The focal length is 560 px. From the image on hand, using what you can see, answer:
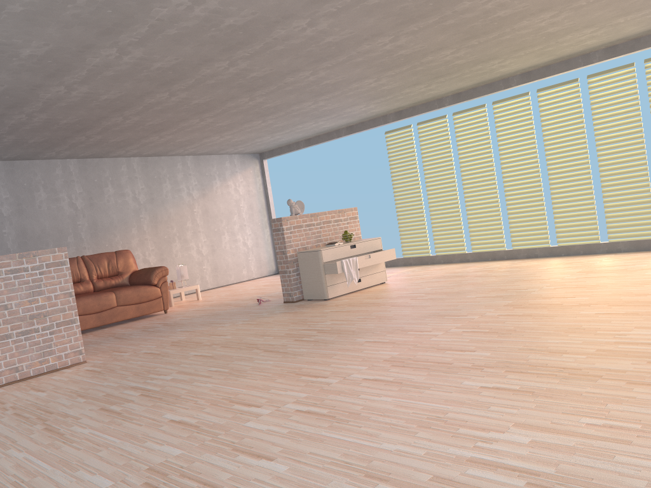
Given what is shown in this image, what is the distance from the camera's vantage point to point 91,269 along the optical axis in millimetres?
7781

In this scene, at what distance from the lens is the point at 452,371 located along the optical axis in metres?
3.15

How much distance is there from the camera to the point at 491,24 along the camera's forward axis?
5112 millimetres

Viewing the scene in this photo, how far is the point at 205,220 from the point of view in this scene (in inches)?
408

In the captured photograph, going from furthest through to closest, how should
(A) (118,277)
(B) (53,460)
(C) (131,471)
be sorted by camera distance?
(A) (118,277) → (B) (53,460) → (C) (131,471)

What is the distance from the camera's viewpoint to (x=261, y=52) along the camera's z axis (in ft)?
16.1

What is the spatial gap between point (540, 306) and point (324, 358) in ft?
6.09

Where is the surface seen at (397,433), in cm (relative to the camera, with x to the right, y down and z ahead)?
(31, 81, 240)

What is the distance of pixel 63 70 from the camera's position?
4588 millimetres

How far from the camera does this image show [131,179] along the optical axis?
940cm

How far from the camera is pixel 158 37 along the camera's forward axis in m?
4.18

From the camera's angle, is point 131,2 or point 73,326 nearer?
point 131,2

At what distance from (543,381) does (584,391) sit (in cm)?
24

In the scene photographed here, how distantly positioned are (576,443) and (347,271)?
4614mm

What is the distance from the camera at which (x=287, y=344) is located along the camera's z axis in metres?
4.53

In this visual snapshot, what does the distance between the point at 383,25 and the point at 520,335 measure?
274cm

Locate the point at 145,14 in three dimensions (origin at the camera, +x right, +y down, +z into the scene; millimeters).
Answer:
(-1193, -1522, 3745)

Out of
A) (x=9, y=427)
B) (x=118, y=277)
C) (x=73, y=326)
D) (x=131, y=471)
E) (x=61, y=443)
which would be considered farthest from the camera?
(x=118, y=277)

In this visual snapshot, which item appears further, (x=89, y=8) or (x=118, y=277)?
(x=118, y=277)

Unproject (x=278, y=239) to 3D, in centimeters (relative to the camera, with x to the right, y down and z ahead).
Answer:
(-58, -5, 694)

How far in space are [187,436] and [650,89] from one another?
6.40 metres

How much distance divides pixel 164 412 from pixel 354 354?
1.31 m

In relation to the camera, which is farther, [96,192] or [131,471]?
[96,192]
